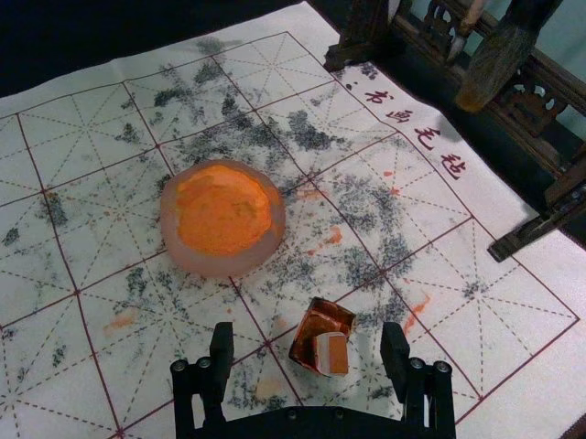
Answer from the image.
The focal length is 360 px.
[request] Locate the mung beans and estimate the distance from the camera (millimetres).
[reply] Not in view.
[request] Depth of the surface at (285,369) from the viewer?
[reply] 229 millimeters.
[request] At which pixel can you see a brown holder, and how far away, in millimetres?
[reply] (320,322), 207 millimeters
